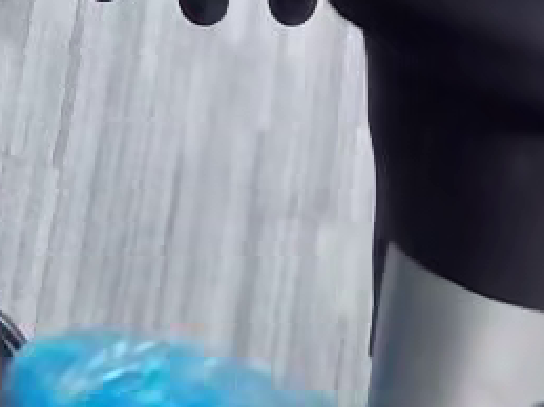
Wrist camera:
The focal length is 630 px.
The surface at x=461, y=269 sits 6.9 cm from the camera.
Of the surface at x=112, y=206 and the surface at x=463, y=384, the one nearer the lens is the surface at x=463, y=384.
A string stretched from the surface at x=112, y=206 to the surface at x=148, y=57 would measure 15.9 cm.
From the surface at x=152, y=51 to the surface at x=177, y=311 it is 28.6 cm.
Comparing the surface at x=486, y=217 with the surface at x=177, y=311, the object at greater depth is the surface at x=177, y=311.
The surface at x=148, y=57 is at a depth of 66.8 cm.
